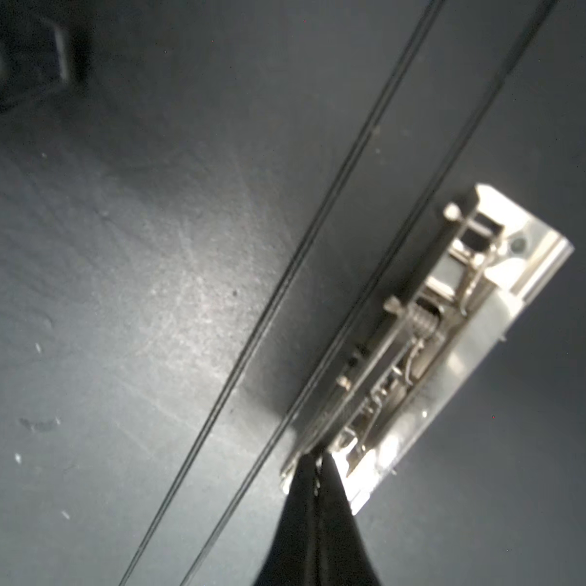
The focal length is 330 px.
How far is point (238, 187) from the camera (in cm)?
8.0
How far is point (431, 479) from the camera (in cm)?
10.3
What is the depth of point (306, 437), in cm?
10.0
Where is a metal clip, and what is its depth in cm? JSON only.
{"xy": [502, 255], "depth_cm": 8.0}
